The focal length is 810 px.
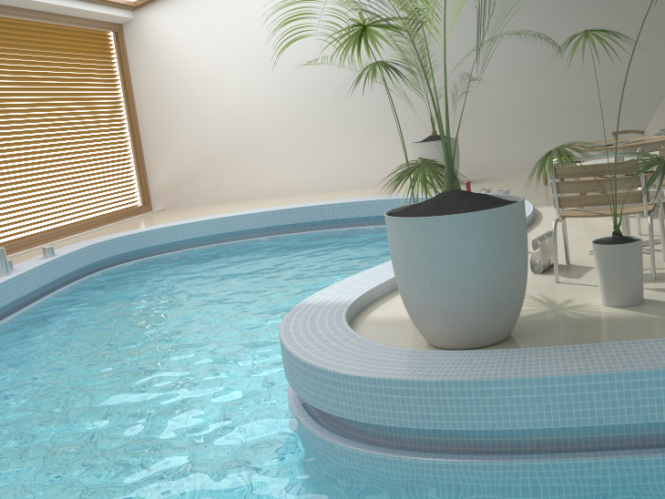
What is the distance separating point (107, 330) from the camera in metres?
6.26

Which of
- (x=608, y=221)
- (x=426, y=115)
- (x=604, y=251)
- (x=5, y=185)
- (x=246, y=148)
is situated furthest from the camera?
(x=246, y=148)

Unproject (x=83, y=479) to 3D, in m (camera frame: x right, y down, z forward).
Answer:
(-1.05, 0.97, 3.53)

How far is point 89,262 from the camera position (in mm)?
9044

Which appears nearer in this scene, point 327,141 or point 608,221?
point 608,221

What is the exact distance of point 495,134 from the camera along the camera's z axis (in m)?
11.7

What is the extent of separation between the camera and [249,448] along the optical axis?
141 inches

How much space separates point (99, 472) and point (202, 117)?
977 centimetres

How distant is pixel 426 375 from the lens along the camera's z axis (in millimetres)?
3171

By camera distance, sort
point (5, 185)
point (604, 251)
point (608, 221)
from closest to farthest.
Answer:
1. point (604, 251)
2. point (608, 221)
3. point (5, 185)

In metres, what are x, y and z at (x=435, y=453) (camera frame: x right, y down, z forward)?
(0.41, 0.81, 3.23)

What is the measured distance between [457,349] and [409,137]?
339 inches

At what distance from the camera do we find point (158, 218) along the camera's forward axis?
11967mm

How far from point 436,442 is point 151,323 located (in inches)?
139

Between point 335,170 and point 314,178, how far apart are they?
362mm

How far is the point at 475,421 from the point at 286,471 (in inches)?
31.4

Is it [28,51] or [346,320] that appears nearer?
[346,320]

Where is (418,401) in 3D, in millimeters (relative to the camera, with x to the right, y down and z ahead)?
(337, 592, 3168)

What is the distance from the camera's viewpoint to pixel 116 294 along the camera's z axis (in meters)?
7.73

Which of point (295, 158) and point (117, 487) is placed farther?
point (295, 158)

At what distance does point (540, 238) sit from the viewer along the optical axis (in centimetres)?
500

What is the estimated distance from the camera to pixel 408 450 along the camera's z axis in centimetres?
333

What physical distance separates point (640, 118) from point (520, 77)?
5.86ft
